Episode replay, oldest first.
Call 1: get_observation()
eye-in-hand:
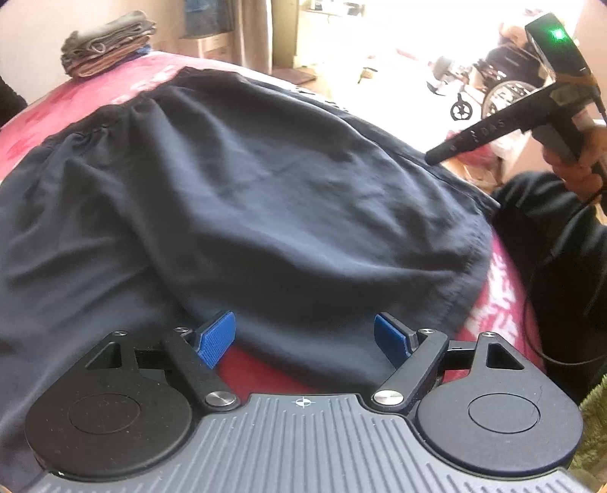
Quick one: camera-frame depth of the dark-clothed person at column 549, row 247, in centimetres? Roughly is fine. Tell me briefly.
Roughly 20 cm.

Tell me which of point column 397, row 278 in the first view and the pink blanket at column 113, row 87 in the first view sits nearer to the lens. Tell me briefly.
Closer: point column 397, row 278 in the first view

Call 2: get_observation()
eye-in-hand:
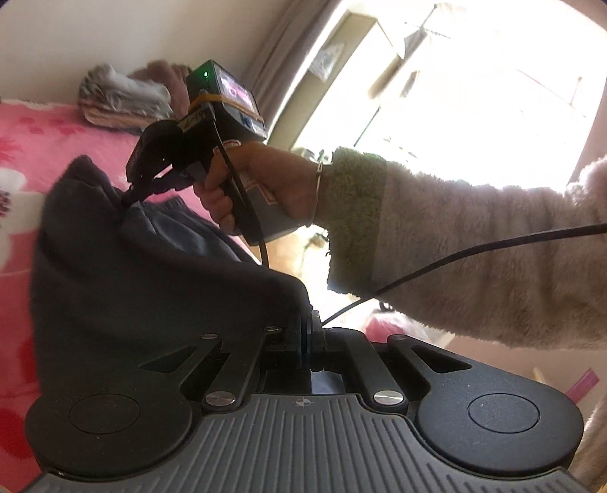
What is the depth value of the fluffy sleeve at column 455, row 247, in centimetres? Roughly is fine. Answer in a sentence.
It's about 21 cm away.

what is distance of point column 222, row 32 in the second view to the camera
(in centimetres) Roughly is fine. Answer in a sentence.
It's 126 cm away.

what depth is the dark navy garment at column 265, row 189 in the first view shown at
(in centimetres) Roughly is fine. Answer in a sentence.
It's about 24 cm away.

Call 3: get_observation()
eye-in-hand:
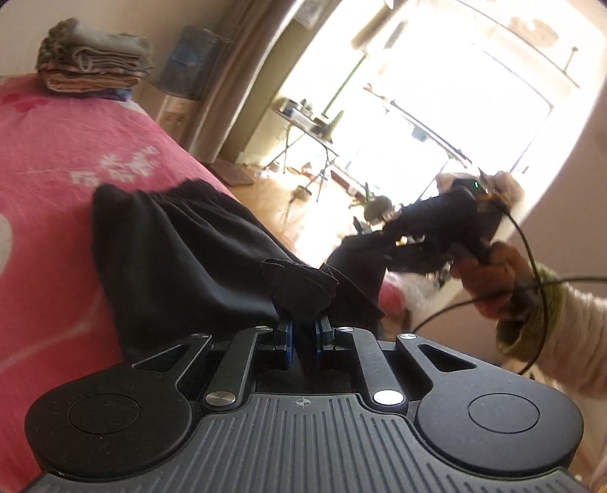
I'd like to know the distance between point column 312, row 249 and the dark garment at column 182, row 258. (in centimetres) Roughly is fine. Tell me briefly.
Close to 136 cm.

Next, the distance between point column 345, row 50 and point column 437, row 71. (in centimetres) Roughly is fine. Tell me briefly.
~125 cm

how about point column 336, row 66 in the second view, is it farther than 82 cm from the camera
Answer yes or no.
Yes

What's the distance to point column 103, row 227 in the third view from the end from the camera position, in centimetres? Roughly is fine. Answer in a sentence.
I'd estimate 20 cm.

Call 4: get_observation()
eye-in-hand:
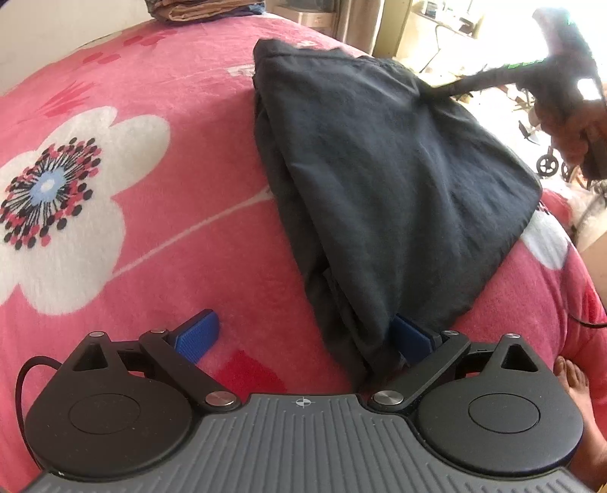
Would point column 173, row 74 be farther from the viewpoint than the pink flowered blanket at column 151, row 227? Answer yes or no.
Yes

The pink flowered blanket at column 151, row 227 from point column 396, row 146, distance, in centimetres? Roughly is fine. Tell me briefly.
Around 18 cm, point to point.

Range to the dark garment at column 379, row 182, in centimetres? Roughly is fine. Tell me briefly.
About 17 cm.

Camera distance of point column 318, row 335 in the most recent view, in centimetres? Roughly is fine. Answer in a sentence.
I'd say 14 cm.

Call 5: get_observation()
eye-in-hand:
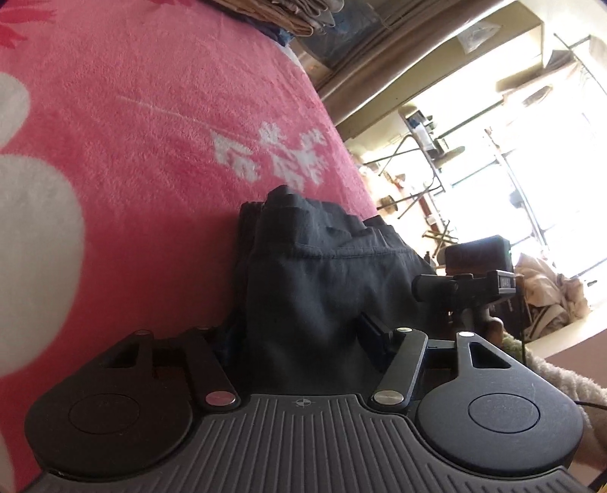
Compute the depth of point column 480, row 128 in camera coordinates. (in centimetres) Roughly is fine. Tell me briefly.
Looks like 193 cm.

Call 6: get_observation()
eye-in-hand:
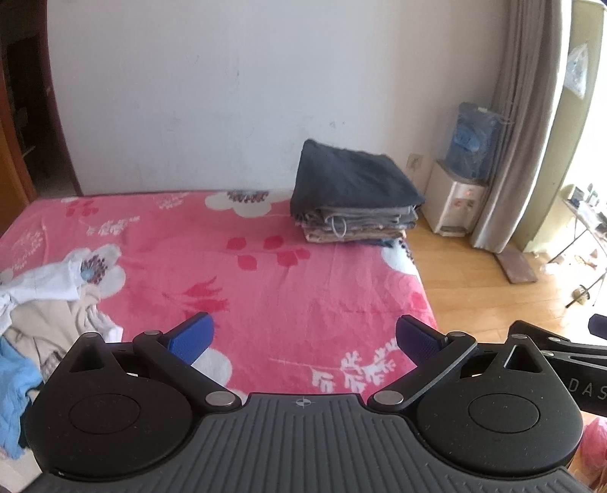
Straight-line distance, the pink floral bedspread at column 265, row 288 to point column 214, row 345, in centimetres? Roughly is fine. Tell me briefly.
Just about 16 cm.

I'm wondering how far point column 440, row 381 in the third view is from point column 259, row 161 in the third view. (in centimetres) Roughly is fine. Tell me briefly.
roughly 210 cm

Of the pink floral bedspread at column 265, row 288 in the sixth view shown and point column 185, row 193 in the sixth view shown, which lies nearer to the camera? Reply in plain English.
The pink floral bedspread at column 265, row 288 in the sixth view shown.

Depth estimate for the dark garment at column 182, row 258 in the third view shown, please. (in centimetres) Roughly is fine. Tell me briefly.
Roughly 20 cm from the viewpoint.

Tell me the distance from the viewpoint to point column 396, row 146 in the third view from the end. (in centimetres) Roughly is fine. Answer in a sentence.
It's roughly 19 cm from the lens.

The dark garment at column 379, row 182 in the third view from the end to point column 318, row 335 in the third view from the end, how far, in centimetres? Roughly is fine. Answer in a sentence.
I'd say 10 cm.

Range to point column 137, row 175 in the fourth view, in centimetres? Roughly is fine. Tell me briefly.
18 cm or so.

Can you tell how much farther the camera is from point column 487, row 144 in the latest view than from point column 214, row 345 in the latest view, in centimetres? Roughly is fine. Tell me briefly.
68 cm, approximately.

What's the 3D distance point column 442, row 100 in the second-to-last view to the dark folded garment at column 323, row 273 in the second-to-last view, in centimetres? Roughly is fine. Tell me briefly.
Looks like 191 cm.

